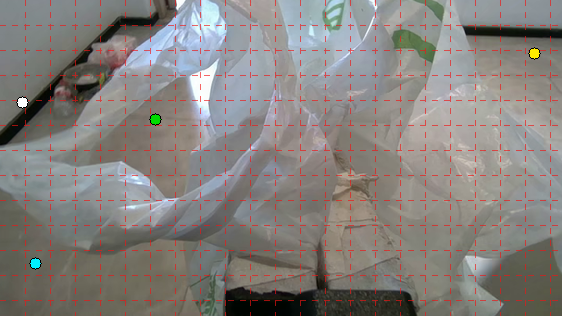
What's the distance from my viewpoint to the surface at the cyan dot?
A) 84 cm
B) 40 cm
A) 84 cm

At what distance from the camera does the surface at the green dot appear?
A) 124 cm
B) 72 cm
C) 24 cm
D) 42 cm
A) 124 cm

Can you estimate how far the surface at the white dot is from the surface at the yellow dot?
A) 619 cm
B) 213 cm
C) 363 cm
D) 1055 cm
B) 213 cm

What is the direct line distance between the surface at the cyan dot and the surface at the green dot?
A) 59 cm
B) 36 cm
A) 59 cm

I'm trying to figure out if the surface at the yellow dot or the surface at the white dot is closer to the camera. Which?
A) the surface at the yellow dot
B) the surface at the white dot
B) the surface at the white dot

